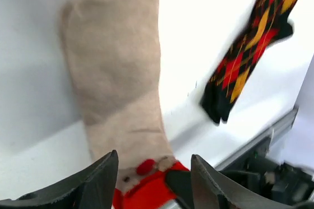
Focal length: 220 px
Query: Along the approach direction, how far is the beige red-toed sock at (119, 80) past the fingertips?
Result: 6.8 centimetres
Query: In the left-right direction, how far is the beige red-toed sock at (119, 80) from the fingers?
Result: left: 3.1 centimetres
